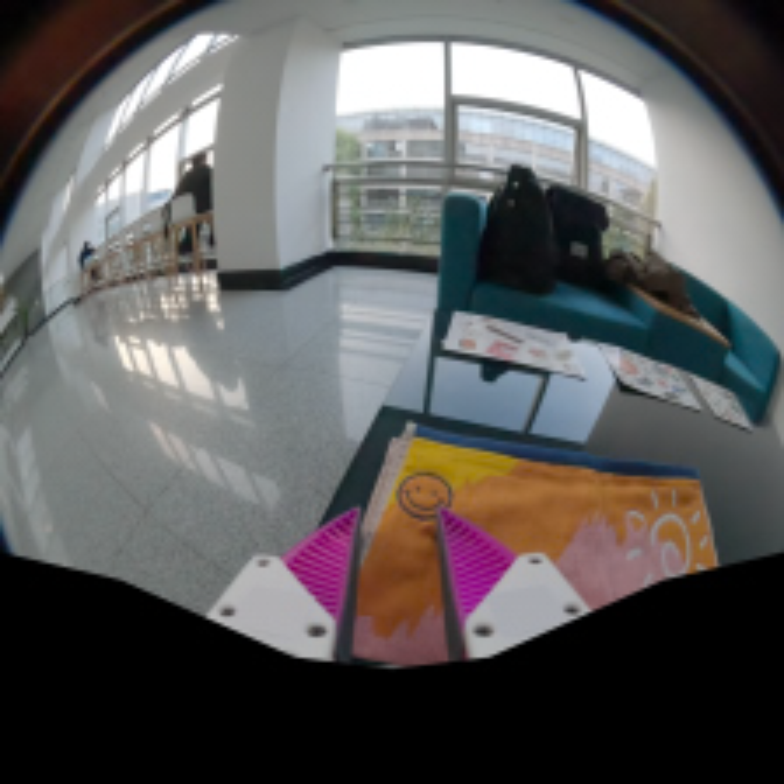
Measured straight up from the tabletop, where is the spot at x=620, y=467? It's 0.7 inches up.
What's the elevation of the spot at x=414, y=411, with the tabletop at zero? Its height is 0.0 inches.
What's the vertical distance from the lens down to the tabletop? It's 7.7 inches up.
